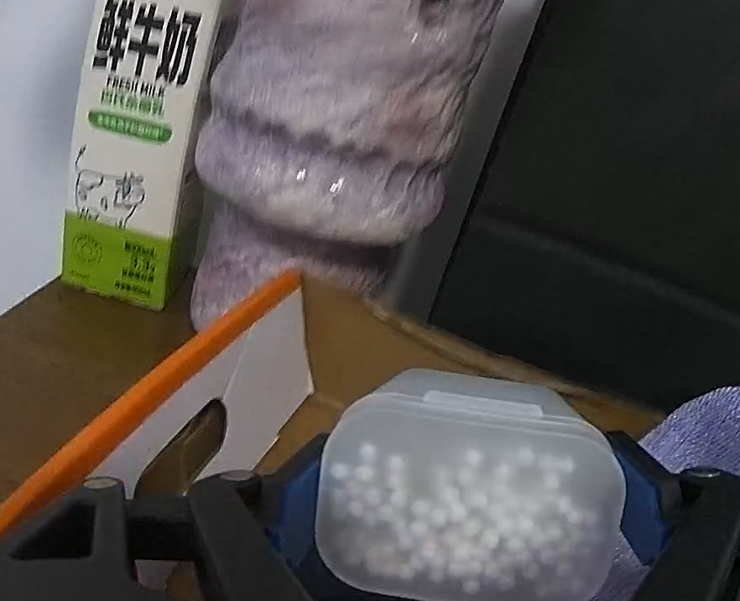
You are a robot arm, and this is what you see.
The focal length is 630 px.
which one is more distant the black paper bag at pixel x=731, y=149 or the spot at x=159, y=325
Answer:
The spot at x=159, y=325
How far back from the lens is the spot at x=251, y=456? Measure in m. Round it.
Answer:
Roughly 0.27 metres
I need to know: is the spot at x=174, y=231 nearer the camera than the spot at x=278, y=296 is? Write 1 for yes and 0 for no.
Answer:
0
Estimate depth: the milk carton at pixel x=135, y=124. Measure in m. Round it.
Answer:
Roughly 0.31 metres
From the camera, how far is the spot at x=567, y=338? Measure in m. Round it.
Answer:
Roughly 0.29 metres
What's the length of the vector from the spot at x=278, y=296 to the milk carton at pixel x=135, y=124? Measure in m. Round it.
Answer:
Roughly 0.13 metres
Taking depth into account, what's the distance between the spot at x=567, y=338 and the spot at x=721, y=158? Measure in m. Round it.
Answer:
Roughly 0.11 metres
